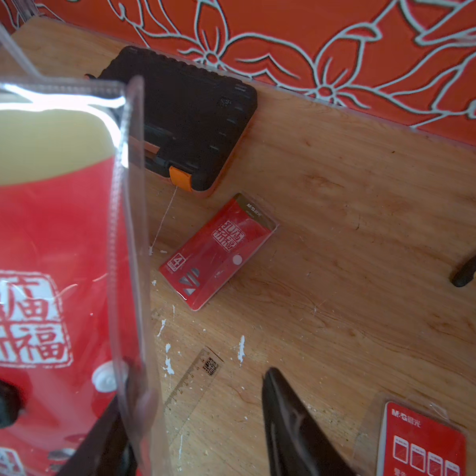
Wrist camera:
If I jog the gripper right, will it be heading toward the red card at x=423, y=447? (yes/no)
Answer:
Yes.
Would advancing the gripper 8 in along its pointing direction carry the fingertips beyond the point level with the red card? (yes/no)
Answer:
Yes.
